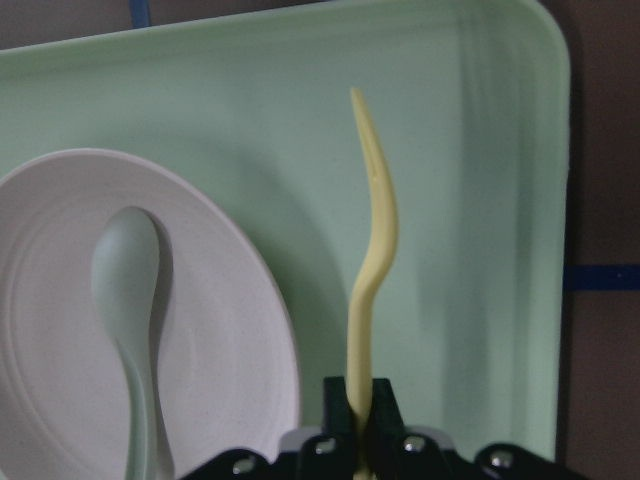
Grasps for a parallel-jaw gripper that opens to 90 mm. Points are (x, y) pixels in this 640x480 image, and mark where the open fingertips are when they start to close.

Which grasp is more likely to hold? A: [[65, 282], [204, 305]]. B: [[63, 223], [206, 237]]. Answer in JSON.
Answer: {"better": "A", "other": "slips"}

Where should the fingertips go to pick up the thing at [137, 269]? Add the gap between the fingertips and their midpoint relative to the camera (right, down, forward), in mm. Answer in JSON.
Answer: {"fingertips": [[97, 325], [175, 341]], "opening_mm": 45, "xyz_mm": [-91, 45, 226]}

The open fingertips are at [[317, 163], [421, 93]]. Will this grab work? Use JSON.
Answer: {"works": true}

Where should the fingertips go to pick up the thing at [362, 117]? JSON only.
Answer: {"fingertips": [[336, 151], [397, 103]]}

